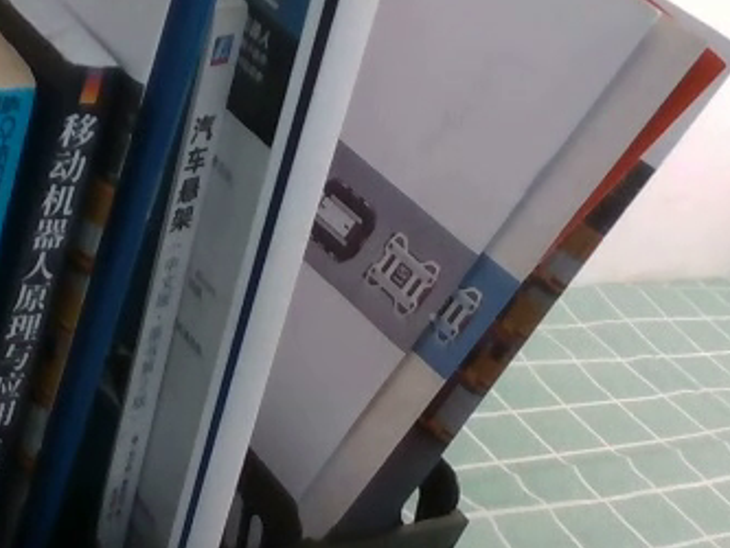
The distance between the lens and the spot at (421, 511) is 53.4 cm.
Between the spot at (130, 437) and the spot at (380, 233), the one lying at greater depth is the spot at (380, 233).
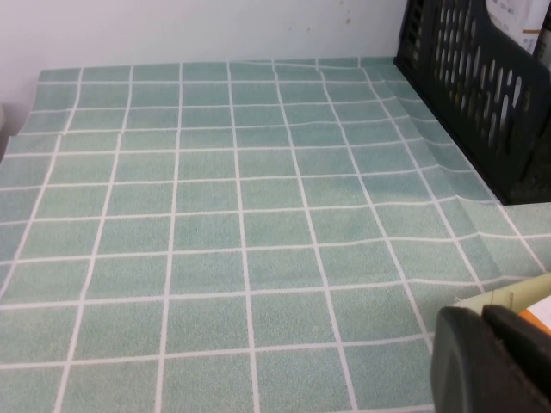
The distance between the lens and the holder at pixel (483, 95) is 41.6 cm.
Between the spot at (523, 357) and the spot at (513, 110), the one lying at greater depth is the spot at (513, 110).
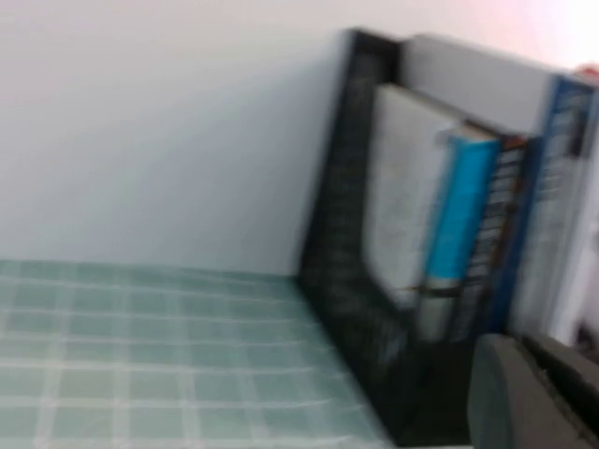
The distance between the lens and the book holder at pixel (346, 282) is 52.3 cm.
Between the spot at (210, 114) and the spot at (441, 133), the one lying at greater depth is the spot at (210, 114).
